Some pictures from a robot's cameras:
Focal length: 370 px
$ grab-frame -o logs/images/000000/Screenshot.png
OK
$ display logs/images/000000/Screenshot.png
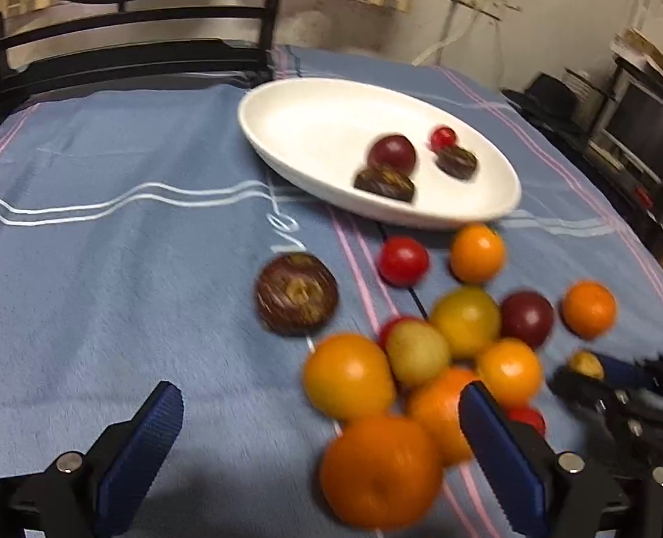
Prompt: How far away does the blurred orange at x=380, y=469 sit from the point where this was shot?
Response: 10.4 cm.

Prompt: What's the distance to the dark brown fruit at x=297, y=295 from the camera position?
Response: 17.4 cm.

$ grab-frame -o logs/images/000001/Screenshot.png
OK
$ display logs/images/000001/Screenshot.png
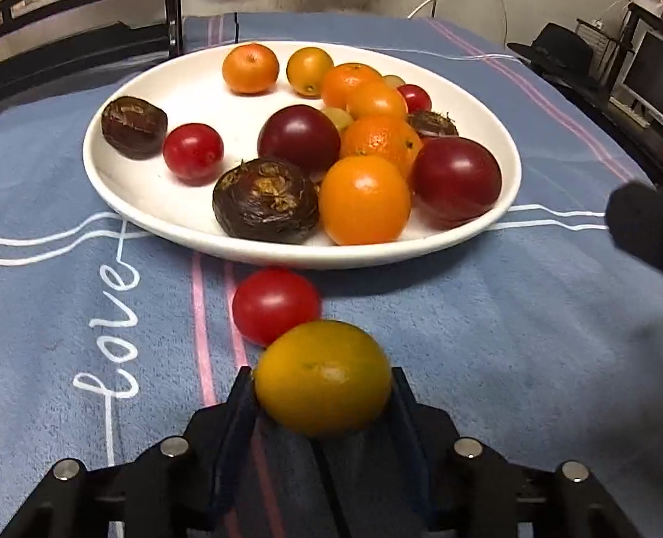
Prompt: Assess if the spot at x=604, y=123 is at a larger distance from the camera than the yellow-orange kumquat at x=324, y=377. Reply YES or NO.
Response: YES.

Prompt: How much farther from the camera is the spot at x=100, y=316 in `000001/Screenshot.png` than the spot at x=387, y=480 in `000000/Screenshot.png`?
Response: 2.7 cm.

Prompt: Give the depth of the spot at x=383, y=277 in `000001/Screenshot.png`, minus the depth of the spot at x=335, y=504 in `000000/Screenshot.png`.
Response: 5.1 cm.

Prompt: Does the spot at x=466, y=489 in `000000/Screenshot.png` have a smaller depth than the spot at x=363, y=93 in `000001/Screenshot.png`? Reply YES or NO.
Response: YES.

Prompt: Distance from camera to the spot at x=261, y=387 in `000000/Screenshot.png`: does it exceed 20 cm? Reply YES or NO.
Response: NO.

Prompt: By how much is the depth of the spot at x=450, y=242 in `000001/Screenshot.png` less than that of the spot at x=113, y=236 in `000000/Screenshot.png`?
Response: 6.3 cm.

